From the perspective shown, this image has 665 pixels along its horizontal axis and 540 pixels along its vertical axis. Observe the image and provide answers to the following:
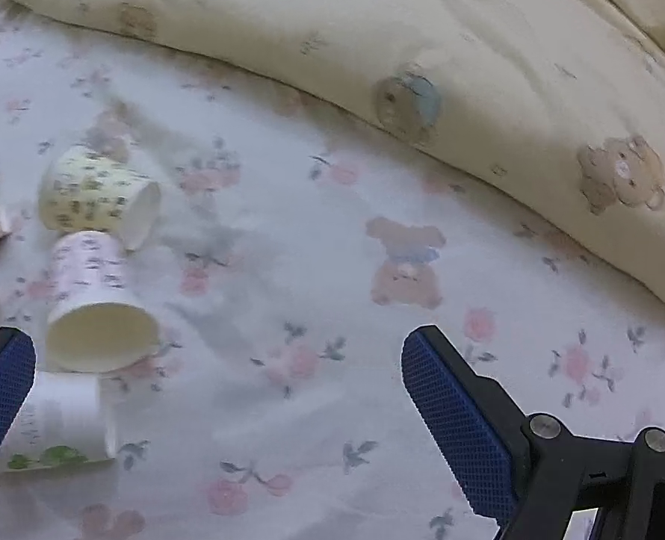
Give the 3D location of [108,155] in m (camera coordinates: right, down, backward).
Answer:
(-0.188, -0.096, -0.349)

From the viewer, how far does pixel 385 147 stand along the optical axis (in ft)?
1.089

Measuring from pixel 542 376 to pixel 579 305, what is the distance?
56 mm

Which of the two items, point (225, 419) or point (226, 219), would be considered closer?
point (225, 419)

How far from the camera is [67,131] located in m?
0.365

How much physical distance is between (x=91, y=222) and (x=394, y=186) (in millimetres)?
209

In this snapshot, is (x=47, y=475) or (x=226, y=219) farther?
(x=226, y=219)

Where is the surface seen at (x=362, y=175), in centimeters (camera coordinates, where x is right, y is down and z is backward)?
(2.2, -6.5, -32.1)

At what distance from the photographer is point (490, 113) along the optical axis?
0.899 ft

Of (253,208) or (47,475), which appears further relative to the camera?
(253,208)

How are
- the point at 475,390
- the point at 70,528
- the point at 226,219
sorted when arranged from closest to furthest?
the point at 475,390 < the point at 70,528 < the point at 226,219

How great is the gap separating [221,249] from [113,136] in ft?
0.536

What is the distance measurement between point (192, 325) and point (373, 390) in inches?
4.77

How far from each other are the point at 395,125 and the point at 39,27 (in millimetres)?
483

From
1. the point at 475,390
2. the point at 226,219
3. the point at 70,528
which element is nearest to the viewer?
the point at 475,390

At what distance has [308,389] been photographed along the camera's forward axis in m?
0.264

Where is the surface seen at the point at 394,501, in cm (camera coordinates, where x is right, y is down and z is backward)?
(4.0, 12.6, -22.9)

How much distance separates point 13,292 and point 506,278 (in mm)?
347

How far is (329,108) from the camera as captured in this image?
0.356 meters

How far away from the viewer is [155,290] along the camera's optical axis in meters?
0.296

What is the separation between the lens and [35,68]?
0.406 metres

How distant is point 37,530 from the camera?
0.690ft

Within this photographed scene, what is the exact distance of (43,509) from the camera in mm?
218
